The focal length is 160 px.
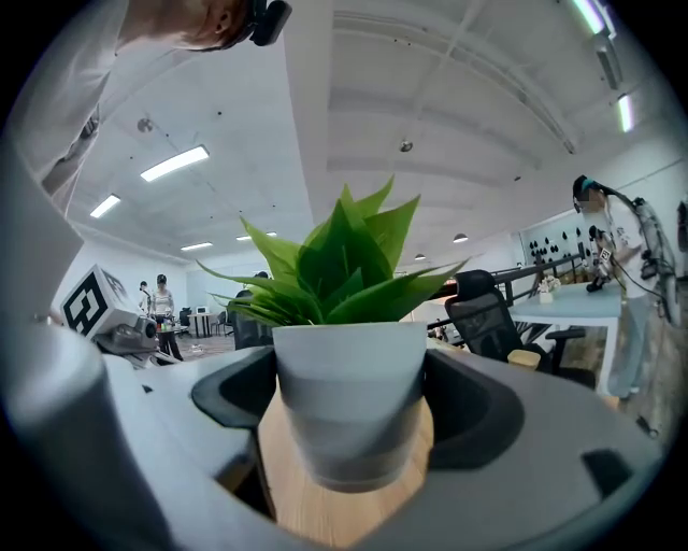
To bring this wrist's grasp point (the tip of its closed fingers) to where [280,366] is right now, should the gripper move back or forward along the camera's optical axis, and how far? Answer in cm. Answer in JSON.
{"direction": "back", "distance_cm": 3.3}

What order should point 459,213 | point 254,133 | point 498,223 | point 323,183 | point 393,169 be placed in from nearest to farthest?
point 323,183 → point 254,133 → point 393,169 → point 498,223 → point 459,213

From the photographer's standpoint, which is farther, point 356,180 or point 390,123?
point 356,180

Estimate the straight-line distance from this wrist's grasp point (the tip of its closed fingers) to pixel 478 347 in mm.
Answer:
900

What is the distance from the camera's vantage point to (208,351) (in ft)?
8.962

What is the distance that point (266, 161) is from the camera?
2623 millimetres

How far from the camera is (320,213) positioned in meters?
2.200

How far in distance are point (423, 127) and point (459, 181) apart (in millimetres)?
2316

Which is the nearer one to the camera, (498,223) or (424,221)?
(498,223)

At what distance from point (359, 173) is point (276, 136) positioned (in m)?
1.934

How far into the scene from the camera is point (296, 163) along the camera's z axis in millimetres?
2856

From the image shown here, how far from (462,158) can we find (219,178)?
5.447 metres

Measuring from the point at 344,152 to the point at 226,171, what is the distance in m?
2.456

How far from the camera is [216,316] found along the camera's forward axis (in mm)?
4525

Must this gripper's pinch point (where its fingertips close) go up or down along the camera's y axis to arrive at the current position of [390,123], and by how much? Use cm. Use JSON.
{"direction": "up", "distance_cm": 252.3}

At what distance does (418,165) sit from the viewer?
10.371 ft

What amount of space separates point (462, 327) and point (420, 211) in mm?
5398

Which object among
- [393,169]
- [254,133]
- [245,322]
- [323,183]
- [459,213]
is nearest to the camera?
[245,322]

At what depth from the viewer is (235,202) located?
11.996 ft

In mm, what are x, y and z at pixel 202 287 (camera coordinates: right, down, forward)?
(-5286, 588, 4631)

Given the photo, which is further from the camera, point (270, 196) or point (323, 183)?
point (270, 196)

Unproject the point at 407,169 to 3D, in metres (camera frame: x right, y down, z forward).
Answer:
(1.364, -2.393, 3.317)

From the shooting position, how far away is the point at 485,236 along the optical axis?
466.6 cm

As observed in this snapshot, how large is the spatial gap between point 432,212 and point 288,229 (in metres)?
5.114

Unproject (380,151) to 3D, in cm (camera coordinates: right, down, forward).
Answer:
(59.9, -238.2, 275.0)

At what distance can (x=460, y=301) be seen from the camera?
0.789 meters

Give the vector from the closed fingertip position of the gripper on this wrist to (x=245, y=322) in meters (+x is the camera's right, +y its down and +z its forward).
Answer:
(-0.916, 0.398, 1.153)
